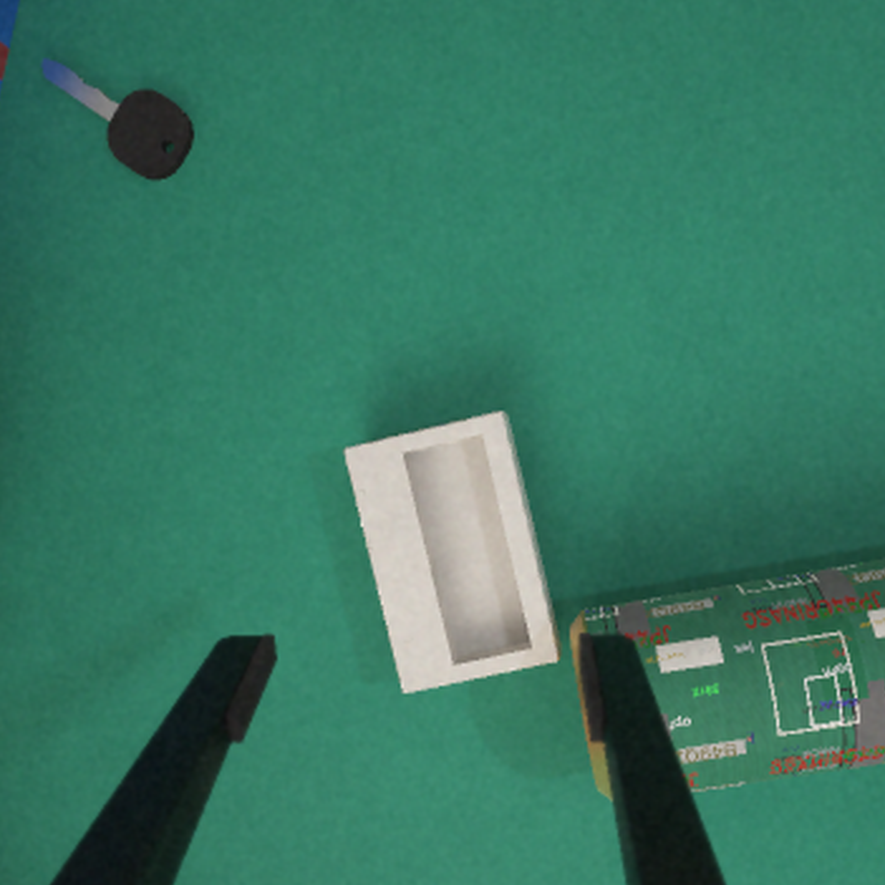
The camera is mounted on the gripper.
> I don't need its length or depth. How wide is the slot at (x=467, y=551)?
23mm
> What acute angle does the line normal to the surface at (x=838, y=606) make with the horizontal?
40°
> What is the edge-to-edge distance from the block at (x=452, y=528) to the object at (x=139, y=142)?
101mm
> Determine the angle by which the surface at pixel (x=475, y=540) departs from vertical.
90°
